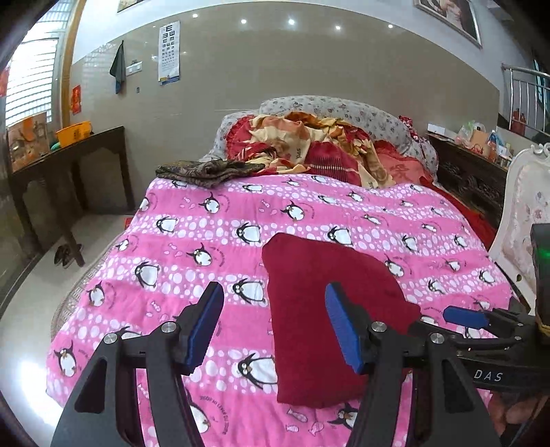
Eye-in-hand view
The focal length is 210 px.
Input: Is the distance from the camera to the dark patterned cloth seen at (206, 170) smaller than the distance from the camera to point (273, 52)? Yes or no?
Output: yes
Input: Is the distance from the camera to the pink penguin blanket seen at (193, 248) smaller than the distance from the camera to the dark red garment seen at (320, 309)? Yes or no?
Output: no
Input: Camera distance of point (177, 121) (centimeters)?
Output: Looks like 127.1 centimeters.
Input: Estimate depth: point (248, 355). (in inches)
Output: Roughly 9.5 inches from the viewpoint.
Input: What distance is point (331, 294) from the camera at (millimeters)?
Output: I'd estimate 107 millimeters.
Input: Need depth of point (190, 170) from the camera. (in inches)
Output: Looks like 18.3 inches.
